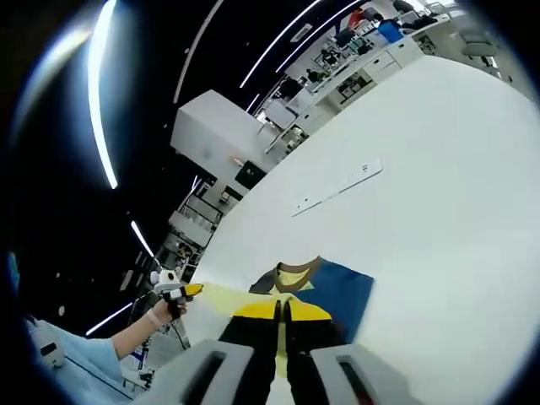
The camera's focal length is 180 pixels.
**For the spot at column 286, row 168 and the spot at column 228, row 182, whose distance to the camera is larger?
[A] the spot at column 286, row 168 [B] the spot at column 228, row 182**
[B]

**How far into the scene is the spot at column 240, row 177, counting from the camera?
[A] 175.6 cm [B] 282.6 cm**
[B]

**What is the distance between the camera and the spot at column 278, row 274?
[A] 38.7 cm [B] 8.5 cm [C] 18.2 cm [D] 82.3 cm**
[A]

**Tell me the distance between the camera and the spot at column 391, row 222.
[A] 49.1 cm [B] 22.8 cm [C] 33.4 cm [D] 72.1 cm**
[B]

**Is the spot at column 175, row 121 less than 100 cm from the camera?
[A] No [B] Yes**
[A]

